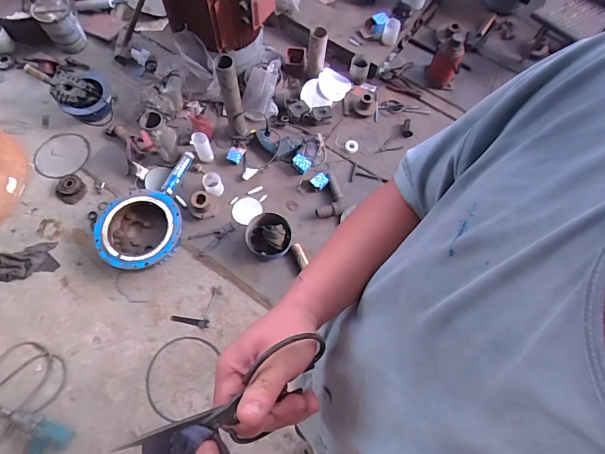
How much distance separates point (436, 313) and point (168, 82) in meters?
2.218

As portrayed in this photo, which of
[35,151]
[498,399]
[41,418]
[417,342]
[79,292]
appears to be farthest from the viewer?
[35,151]

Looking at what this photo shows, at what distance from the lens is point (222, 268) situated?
5.806ft

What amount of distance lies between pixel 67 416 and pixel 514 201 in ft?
5.867

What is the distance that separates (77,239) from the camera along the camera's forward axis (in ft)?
6.025

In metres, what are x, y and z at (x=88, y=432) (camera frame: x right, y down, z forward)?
(-0.813, 0.781, 1.467)

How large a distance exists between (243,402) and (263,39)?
2.578 metres

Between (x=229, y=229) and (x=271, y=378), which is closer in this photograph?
(x=271, y=378)

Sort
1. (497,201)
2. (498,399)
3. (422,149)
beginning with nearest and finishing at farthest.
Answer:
(498,399), (497,201), (422,149)

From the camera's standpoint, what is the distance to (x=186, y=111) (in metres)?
2.167

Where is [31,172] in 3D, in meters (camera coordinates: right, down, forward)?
(-1.371, -0.278, 1.958)

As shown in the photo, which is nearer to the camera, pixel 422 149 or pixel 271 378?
pixel 271 378

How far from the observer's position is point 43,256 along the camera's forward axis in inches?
70.12

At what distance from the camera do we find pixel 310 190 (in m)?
1.948

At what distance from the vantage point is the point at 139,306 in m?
1.684

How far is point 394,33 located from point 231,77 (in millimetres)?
1190

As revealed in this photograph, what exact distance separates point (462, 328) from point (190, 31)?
7.306 feet

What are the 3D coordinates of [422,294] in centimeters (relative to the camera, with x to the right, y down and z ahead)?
(9.7, 5.5, 31.3)

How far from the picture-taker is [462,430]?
0.832 feet

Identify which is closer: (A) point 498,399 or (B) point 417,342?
(A) point 498,399

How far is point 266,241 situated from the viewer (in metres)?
1.756

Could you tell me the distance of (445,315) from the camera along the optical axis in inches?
11.22

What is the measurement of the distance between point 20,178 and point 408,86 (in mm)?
2129
